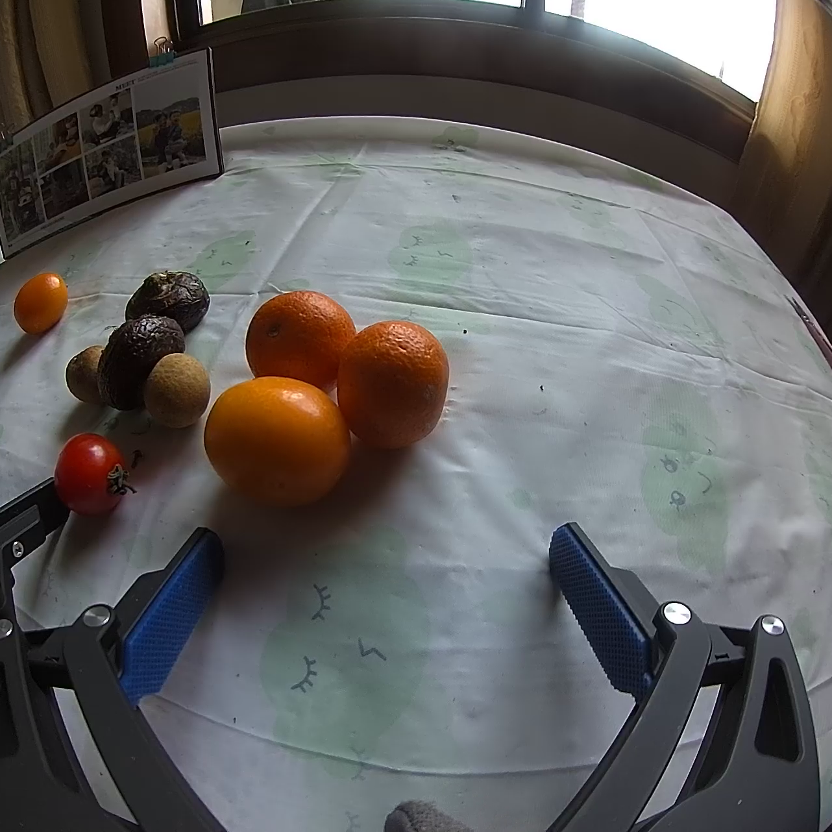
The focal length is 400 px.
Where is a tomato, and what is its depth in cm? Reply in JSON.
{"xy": [89, 470], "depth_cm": 10.3}
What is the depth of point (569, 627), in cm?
9.6
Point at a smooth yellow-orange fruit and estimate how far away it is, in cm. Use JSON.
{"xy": [276, 437], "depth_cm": 9.9}
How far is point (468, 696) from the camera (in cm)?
8.6
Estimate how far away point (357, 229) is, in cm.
22.2
